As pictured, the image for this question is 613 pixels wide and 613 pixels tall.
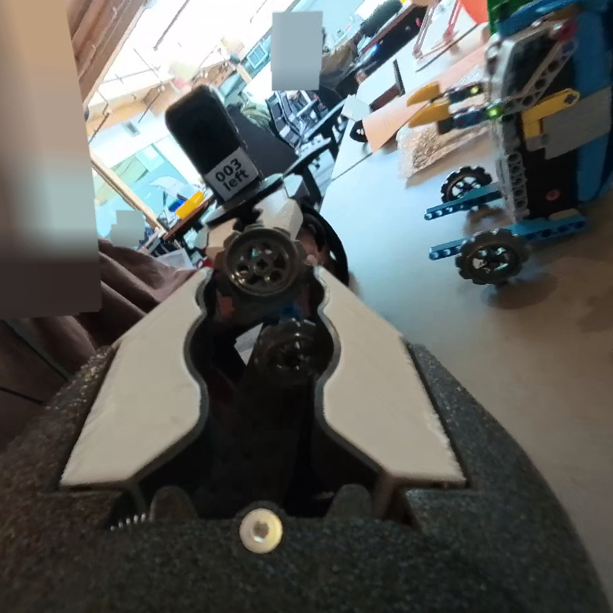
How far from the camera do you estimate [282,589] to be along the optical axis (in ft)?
0.150

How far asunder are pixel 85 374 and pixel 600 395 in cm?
20.2

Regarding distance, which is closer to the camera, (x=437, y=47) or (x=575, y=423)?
(x=575, y=423)

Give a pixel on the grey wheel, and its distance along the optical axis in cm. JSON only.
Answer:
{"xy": [258, 262], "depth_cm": 14.3}

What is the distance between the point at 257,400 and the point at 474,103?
41.5 cm

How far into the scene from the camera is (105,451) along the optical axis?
6.2 cm

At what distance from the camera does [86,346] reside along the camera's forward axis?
1.109 ft

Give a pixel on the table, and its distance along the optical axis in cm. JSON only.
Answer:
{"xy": [565, 417], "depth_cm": 17.2}

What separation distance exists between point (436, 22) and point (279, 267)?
145.6 centimetres

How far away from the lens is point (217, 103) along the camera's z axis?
9.94 inches

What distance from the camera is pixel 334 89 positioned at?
280.6 cm

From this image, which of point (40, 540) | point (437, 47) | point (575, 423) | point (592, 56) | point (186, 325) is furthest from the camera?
point (437, 47)

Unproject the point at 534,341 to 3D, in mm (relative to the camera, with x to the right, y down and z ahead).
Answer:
(120, 20, 208)

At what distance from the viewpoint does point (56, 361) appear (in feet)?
1.039

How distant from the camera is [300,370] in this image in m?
0.183

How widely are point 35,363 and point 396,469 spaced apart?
35.3 cm

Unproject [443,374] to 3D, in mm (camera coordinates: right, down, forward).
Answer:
(32, 16, 88)

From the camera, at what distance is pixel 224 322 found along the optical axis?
456 millimetres

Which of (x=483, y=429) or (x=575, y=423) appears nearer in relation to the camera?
(x=483, y=429)
